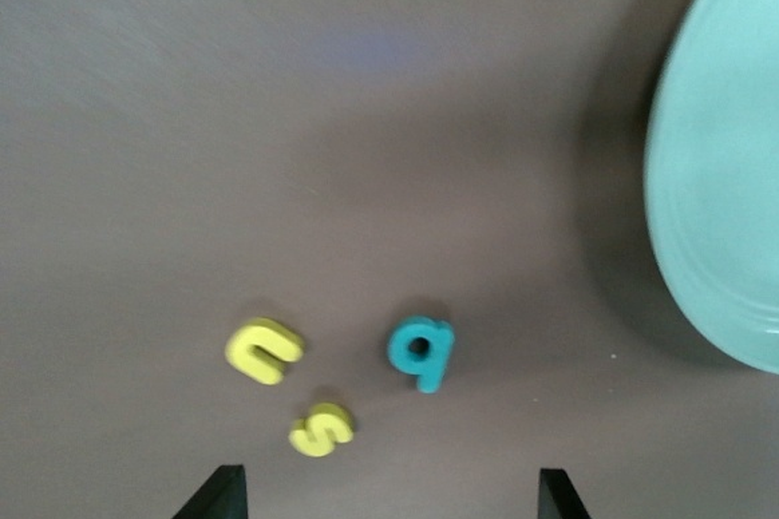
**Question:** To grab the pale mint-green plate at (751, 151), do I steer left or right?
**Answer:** right

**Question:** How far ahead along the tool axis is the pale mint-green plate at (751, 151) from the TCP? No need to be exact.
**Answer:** approximately 0.04 metres

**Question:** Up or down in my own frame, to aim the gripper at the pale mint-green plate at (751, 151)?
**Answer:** up

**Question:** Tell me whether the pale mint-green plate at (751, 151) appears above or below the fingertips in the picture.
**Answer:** above

